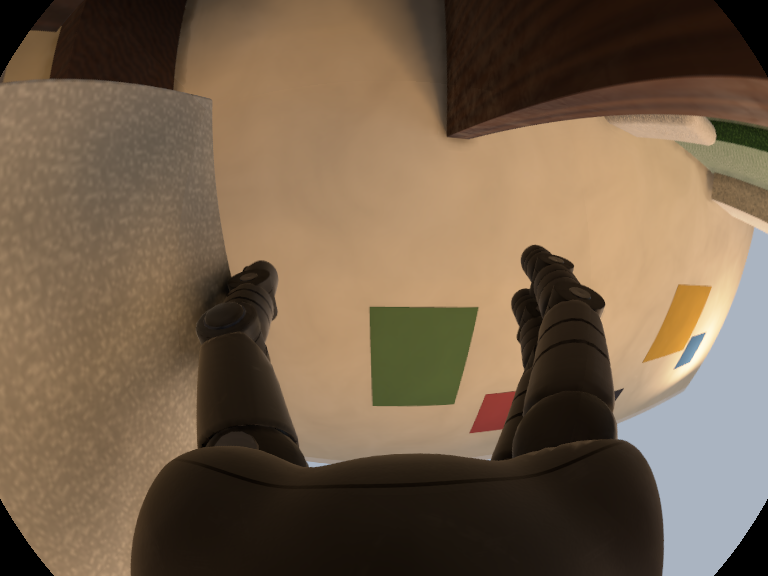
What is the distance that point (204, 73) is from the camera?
534 mm

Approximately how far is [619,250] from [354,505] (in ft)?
4.23

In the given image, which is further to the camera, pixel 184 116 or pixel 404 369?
pixel 404 369

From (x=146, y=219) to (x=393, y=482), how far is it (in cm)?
10.6

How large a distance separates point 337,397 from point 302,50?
1.38 m

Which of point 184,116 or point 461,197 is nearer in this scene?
point 184,116

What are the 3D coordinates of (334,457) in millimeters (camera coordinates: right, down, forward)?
(-322, 1102, 1453)

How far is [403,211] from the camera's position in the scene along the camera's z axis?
777mm

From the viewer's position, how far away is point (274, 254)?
2.760 feet

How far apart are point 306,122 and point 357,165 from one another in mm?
209

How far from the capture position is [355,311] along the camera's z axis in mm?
938

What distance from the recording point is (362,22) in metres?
0.50

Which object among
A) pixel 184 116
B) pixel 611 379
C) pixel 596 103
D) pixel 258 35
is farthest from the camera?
pixel 258 35

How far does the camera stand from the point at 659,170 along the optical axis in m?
0.62

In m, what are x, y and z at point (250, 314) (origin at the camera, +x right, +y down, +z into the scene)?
(-0.052, 0.010, 0.093)

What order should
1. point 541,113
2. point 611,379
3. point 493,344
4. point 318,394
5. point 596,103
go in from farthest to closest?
point 318,394 → point 493,344 → point 541,113 → point 596,103 → point 611,379

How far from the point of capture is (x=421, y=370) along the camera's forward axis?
1.06 m

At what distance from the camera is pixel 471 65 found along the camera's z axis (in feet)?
1.28

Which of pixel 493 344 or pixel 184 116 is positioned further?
pixel 493 344

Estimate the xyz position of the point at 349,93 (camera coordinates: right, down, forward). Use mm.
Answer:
(-99, -561, 614)

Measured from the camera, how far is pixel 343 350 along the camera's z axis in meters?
1.02

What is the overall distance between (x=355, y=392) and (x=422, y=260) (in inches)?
26.93

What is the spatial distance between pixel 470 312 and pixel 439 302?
130 mm
